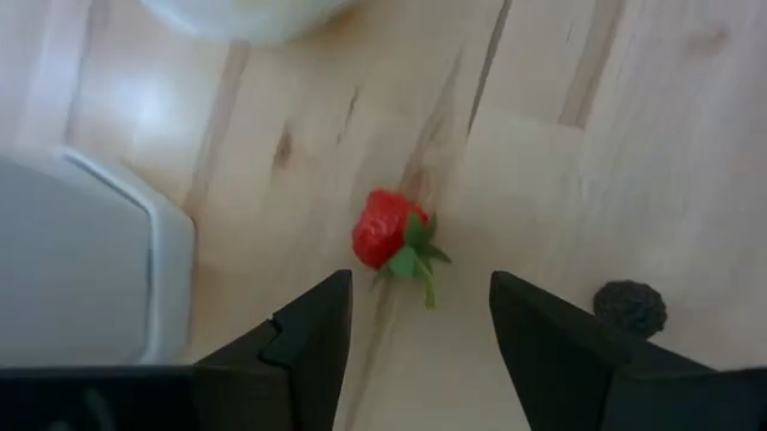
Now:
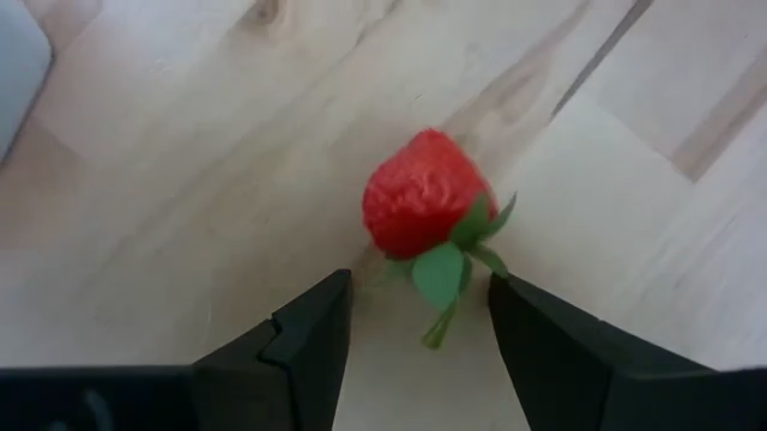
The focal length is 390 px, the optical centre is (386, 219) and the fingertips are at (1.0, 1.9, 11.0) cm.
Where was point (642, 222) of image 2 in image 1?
[556, 172]
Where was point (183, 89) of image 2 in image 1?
[261, 213]
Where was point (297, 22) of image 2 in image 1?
[302, 146]
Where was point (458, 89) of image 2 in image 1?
[404, 142]
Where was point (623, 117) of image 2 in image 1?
[515, 111]
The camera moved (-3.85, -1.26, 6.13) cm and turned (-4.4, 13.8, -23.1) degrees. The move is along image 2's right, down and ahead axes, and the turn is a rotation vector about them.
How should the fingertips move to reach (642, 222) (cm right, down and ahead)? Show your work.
In image 1: (556, 172)
Lens distortion: small
Without the rotation = (556, 172) rotated by (4.4, -13.8, 23.1) degrees = (466, 195)
Shift in x = 466 − 642 = -176 px
Pixels from centre = 466 − 386 = 80 px
Depth = (focal length × move right − pixels from centre × move ahead) / shift = (390 × (-3.85) − 80 × 6.13) / (-176) = (-1501.5 − 490.4) / (-176) = -1991.9 / (-176) = 11.3 cm
Right of the camera = (x − centre x) × depth / focal length = (642 − 386) × 11.3 / 390 = 7.4 cm
Down from the camera = (y − centre y) × depth / focal length = (222 − 219) × 11.3 / 390 = 0.1 cm
Offset = (right, down, depth) − fingertips = (7.4, 0.1, 11.3) − (1.0, 1.9, 11.0) = (6.4, -1.8, 0.3) cm
Between the fingers? no
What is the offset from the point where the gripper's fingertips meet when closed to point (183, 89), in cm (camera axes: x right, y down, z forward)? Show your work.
In image 1: (261, 213)
Lens distortion: small
Without the rotation = (261, 213) rotated by (4.4, -13.8, 23.1) degrees = (168, 106)
Shift in y = 106 − 89 = 17 px
Pixels from centre = 106 − 219 = -113 px
Depth = (focal length × move down − pixels from centre × move ahead) / shift = (390 × (-1.26) − (-113) × 6.13) / 17 = (-491.4 − (-692.69)) / 17 = 201.29 / 17 = 11.8 cm
Right of the camera = (x − centre x) × depth / focal length = (183 − 386) × 11.8 / 390 = -6.1 cm
Down from the camera = (y − centre y) × depth / focal length = (89 − 219) × 11.8 / 390 = -3.9 cm
Offset = (right, down, depth) − fingertips = (-6.1, -3.9, 11.8) − (1.0, 1.9, 11.0) = (-7.1, -5.8, 0.8) cm
Between the fingers? no
